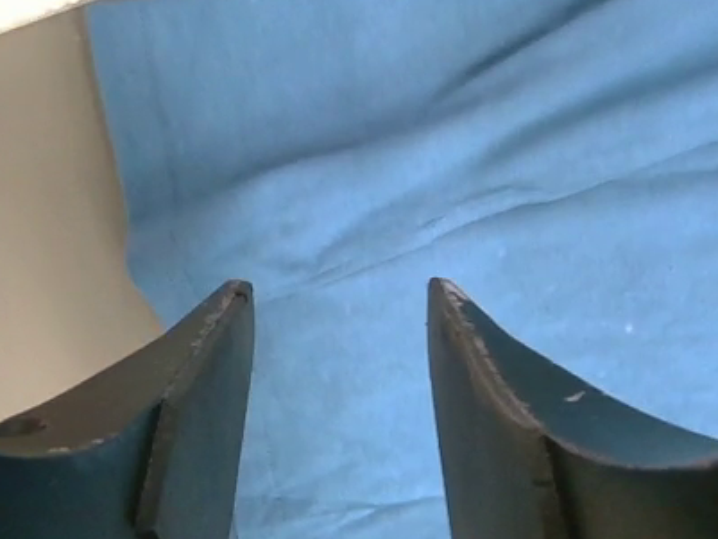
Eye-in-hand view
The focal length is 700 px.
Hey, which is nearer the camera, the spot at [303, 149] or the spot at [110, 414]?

the spot at [110, 414]

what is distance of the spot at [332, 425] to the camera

about 27.7 cm

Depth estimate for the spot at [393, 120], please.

about 25.3 cm

